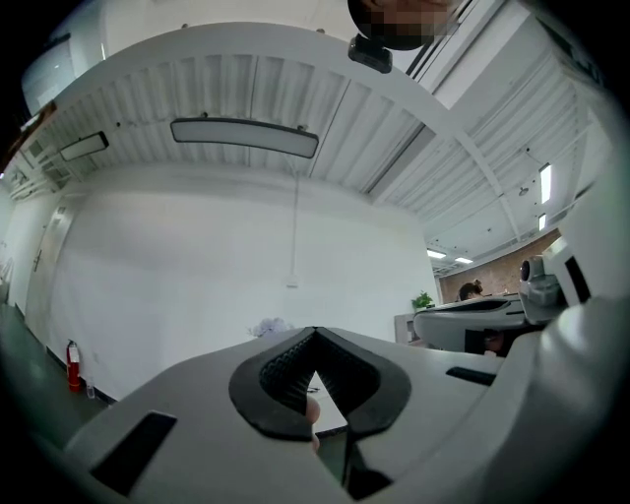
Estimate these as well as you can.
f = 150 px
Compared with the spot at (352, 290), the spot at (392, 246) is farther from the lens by 1.3 feet.
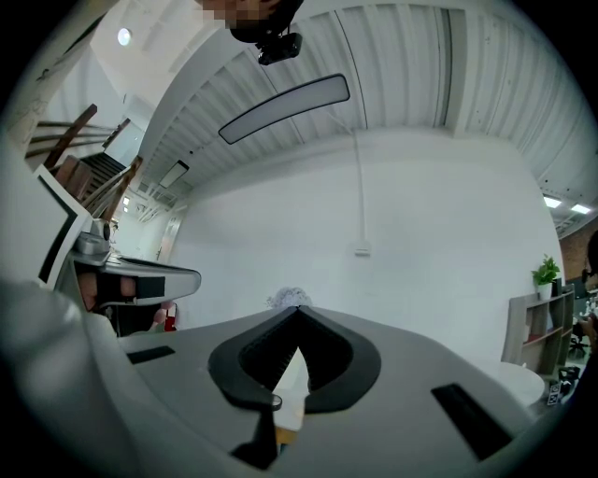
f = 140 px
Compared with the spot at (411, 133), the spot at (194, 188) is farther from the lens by 5.5 feet.
